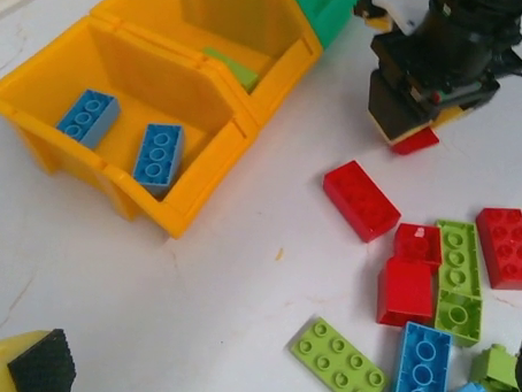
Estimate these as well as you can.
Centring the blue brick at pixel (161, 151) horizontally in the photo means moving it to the right.
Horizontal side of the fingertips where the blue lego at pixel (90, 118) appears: left
